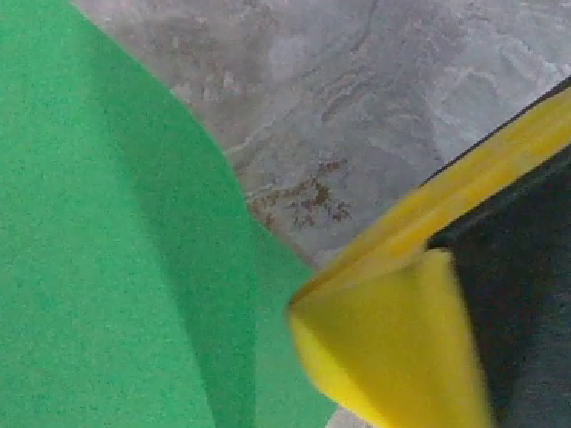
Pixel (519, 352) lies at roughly 7.3 cm from the camera.
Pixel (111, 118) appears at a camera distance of 11.8 cm.
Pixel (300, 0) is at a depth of 14.2 cm.
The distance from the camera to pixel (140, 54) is 12.2 cm.
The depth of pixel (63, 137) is 11.3 cm.
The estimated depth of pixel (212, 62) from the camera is 13.1 cm.
